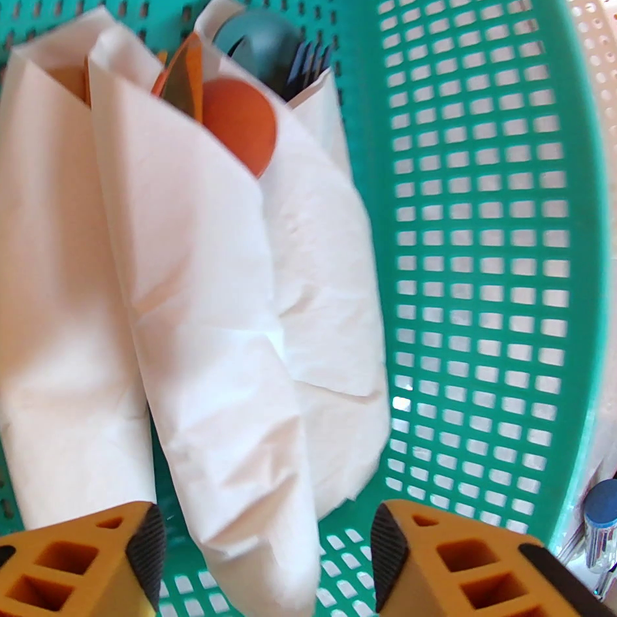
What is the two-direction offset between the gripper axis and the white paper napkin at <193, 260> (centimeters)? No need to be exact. Left by 1 centimeter; up by 4 centimeters.
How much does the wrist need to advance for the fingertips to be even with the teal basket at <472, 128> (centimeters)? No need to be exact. About 10 centimeters.
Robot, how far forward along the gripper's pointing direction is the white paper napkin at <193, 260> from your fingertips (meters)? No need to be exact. About 0.04 meters.
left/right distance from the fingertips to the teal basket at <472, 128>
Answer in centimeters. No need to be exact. Right by 10 centimeters.
